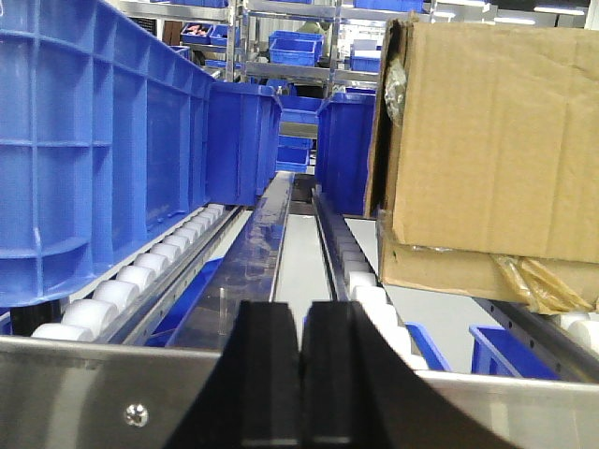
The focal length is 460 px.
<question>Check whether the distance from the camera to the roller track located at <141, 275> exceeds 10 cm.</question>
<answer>Yep</answer>
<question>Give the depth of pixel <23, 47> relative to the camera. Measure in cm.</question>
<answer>20.9 cm</answer>
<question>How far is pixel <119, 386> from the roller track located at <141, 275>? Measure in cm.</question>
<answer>16.3 cm</answer>
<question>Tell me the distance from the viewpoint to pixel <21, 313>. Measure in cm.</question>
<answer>26.4 cm</answer>
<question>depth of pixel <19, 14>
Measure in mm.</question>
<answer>205 mm</answer>
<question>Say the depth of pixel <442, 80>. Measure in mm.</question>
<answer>308 mm</answer>
